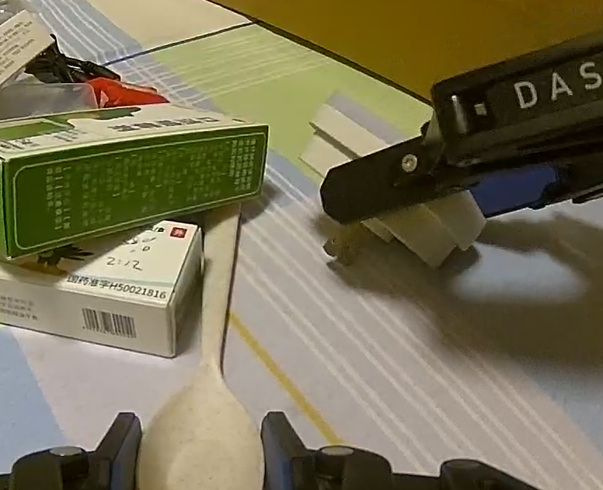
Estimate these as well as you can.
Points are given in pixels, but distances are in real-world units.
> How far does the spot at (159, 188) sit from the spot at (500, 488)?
14.2 centimetres
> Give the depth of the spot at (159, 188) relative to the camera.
18.8 centimetres
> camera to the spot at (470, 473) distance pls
9.3 centimetres
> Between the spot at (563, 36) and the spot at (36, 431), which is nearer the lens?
the spot at (36, 431)
